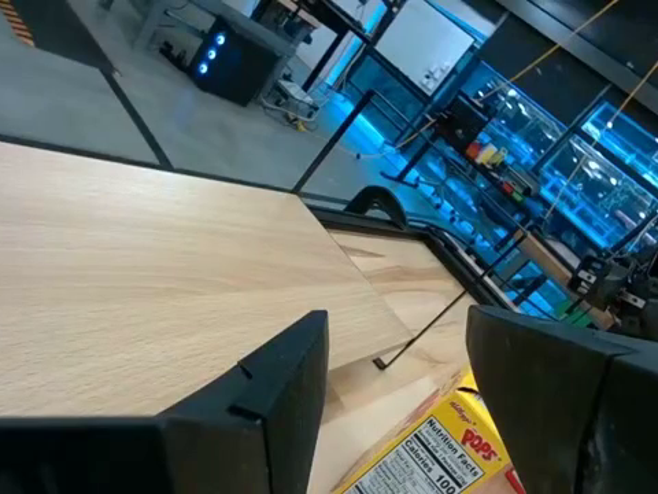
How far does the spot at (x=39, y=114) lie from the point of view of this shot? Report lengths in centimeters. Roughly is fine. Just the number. 151
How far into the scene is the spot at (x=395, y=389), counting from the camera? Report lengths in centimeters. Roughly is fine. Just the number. 39
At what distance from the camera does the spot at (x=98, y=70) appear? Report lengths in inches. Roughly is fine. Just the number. 81
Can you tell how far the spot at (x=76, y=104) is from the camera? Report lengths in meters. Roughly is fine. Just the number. 1.70
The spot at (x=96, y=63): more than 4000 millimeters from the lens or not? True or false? False.
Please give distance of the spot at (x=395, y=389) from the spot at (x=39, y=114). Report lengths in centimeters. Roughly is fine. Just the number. 161
